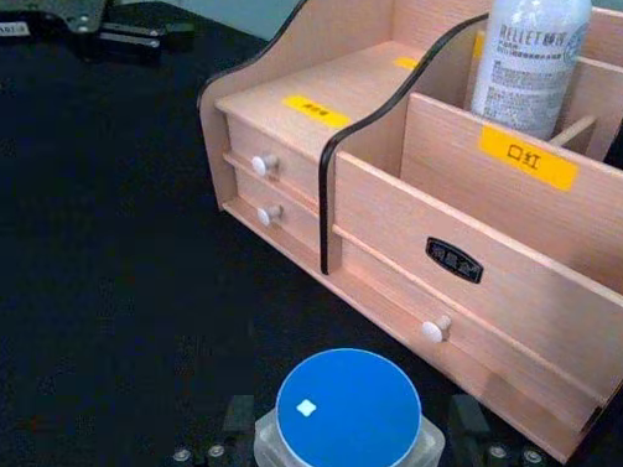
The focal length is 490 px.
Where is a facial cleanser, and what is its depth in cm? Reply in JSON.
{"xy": [539, 40], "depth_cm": 21.4}
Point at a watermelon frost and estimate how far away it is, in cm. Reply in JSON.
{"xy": [348, 414], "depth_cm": 17.7}
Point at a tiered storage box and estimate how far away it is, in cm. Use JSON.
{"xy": [531, 258], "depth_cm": 18.9}
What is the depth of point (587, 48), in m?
0.293
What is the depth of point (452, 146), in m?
0.262
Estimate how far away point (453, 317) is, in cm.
24.6
